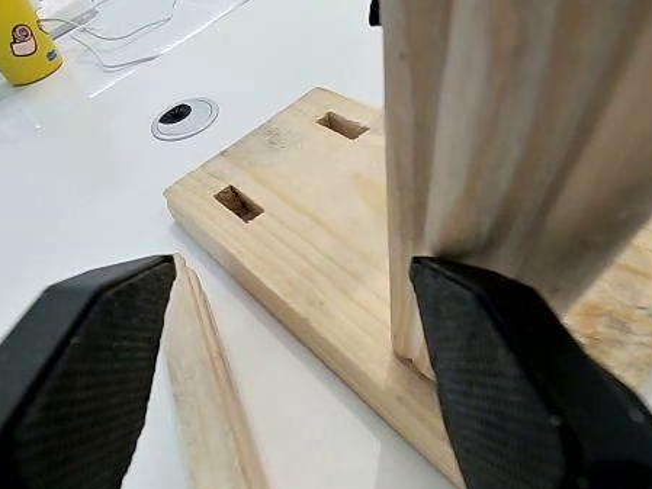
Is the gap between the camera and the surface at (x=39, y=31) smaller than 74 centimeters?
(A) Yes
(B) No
(A) Yes
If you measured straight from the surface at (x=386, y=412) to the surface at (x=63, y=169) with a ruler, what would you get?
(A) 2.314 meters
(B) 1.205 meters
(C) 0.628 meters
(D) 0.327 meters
(D) 0.327 meters
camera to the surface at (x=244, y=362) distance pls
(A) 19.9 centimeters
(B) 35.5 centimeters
(A) 19.9 centimeters
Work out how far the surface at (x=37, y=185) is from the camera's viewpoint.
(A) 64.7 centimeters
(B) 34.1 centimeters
(B) 34.1 centimeters
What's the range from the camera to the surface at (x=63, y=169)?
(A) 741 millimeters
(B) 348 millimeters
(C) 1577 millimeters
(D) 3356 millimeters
(B) 348 millimeters
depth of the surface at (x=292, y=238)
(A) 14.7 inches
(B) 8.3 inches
(B) 8.3 inches
